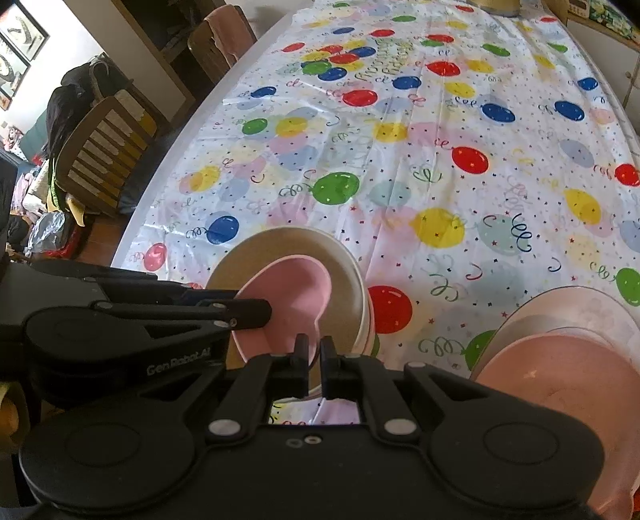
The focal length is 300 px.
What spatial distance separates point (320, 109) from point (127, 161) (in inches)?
46.58

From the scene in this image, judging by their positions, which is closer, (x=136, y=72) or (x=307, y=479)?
(x=307, y=479)

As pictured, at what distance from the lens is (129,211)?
1.01 metres

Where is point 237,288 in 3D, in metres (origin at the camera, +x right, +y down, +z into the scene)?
(-0.050, 0.010, 0.190)

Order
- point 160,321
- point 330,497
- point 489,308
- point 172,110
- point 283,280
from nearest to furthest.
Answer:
point 330,497, point 160,321, point 283,280, point 489,308, point 172,110

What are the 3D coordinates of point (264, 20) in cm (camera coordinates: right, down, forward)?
(-22.6, -114.4, 98.1)

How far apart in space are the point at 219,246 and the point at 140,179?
1030 millimetres

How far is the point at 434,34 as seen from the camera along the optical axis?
1.290ft

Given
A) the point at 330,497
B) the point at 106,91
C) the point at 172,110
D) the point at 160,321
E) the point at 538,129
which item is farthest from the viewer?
the point at 172,110

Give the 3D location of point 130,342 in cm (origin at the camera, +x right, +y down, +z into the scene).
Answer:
(-6.1, 2.3, 8.3)

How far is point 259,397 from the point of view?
0.07 meters

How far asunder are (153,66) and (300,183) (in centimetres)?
223.2

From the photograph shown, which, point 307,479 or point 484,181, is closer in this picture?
point 307,479

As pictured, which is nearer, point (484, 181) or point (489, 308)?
point (489, 308)

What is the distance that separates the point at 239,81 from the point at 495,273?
560 mm

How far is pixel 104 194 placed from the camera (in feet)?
3.52

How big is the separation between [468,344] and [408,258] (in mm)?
94

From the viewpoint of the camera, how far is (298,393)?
94 mm

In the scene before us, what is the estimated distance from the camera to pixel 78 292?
111 mm

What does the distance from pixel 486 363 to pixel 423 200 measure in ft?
0.56

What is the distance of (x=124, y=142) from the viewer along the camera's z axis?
1.09 m

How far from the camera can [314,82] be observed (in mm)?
414

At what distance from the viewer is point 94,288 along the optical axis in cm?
12.0
